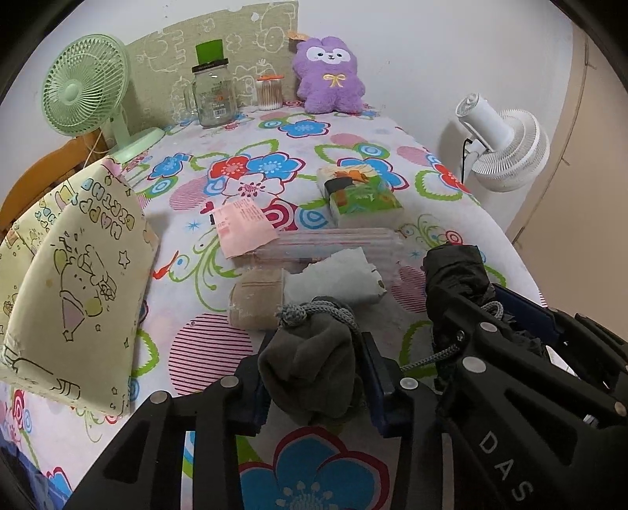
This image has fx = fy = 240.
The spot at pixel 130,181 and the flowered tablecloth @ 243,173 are 21cm apart.
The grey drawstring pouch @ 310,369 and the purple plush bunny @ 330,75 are 49cm apart.
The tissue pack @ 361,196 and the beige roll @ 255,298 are 11cm apart.
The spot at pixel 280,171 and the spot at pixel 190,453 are 27cm apart.
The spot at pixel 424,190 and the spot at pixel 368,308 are 16cm apart.
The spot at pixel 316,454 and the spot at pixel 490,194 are 114cm apart.
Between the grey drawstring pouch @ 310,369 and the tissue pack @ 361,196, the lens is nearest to the grey drawstring pouch.
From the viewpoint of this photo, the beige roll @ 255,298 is 14cm away.
